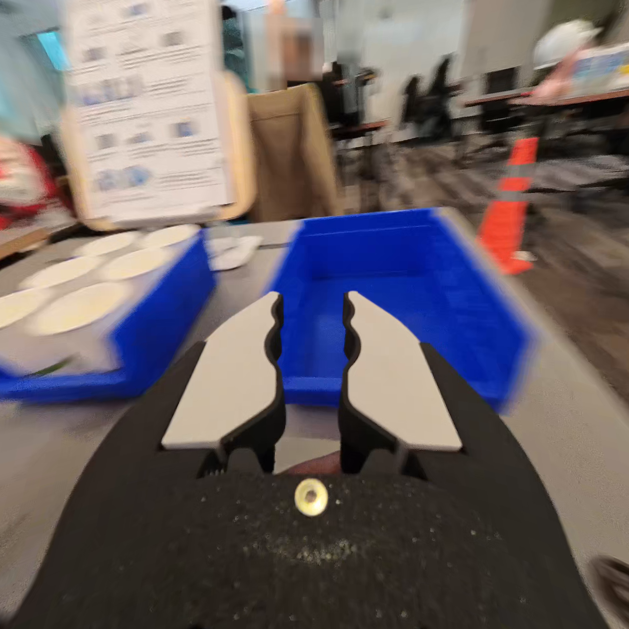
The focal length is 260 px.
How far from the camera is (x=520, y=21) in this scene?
173.54 inches

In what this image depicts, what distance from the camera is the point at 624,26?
3.434 metres

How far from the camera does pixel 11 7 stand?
153.65 inches

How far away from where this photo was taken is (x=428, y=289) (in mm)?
407

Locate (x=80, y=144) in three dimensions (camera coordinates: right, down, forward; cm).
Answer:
(-42.9, -31.2, 48.4)

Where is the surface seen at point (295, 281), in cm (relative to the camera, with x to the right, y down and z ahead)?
(-2.7, -4.6, 36.5)

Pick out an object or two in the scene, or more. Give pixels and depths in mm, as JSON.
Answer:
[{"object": "empty blue bin", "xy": [408, 238], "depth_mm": 423}, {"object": "orange traffic cone", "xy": [510, 204], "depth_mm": 1429}]

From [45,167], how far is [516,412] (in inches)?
75.40

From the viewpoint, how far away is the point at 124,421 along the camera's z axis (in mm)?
66

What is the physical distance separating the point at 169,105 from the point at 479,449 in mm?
619

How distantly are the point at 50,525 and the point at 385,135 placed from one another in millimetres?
2595

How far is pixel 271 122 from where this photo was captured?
149.7 centimetres

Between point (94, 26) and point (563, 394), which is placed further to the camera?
point (94, 26)

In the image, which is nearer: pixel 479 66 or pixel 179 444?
pixel 179 444

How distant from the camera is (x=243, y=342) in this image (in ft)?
0.303

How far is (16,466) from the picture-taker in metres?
0.268

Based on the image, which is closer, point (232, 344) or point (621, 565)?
point (232, 344)

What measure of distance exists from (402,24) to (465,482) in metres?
6.892
